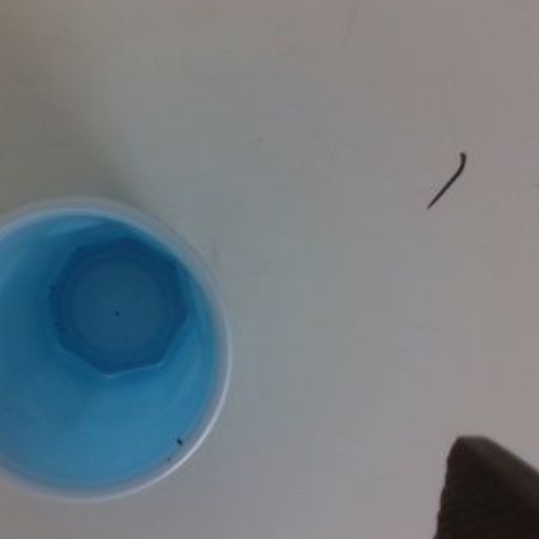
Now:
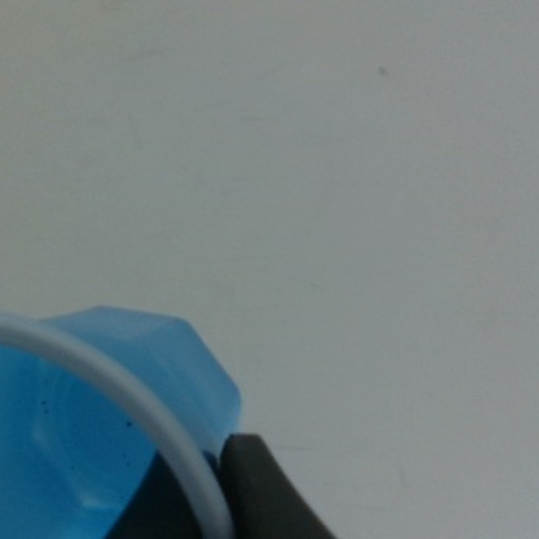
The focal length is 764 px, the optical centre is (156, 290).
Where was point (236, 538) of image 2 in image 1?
on the gripper
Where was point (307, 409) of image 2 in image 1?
[71, 163]
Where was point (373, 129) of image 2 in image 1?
out of view
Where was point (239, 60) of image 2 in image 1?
out of view
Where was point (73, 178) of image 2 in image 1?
out of view
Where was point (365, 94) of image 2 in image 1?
out of view
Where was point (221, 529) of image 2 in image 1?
on the gripper
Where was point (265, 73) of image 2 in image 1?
out of view
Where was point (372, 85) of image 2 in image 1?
out of view
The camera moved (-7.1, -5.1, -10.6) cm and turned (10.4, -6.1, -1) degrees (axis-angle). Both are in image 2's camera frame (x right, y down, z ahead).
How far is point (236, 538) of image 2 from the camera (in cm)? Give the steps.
Same point in image 1: it moves with the camera, so can't triangulate
Depth by eye ≈ 9.6 cm
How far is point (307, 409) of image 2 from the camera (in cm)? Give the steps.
Same point in image 1: (71, 163)
Lens distortion: small
Without the rotation = (71, 163) rotated by (-10.4, 6.1, 1) degrees = (154, 303)
Parallax in x = 154 - 307 = -153 px
Pixels from centre = 154 - 156 = -2 px
Depth = (focal length × move right - pixels from centre × move ahead) / parallax = (764 × (-7.1) - (-2) × (-10.6)) / (-153) = (-5424.4 - 21.2) / (-153) = -5445.6 / (-153) = 35.6 cm
